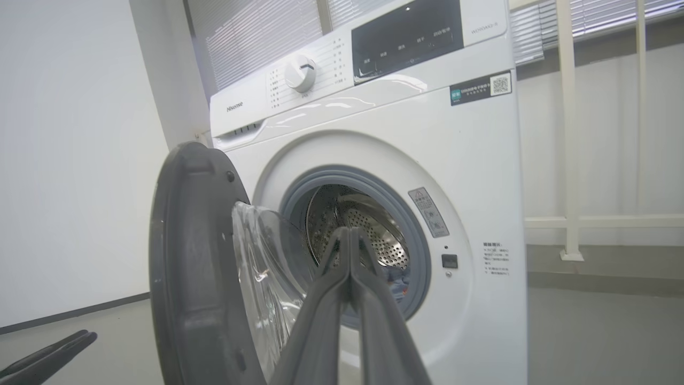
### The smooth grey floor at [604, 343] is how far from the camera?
73.4 centimeters

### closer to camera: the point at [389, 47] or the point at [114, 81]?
the point at [389, 47]

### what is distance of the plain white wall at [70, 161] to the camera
151.1 centimeters

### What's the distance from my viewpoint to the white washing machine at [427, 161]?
35.0 centimeters

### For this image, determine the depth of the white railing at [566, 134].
96.3 centimeters

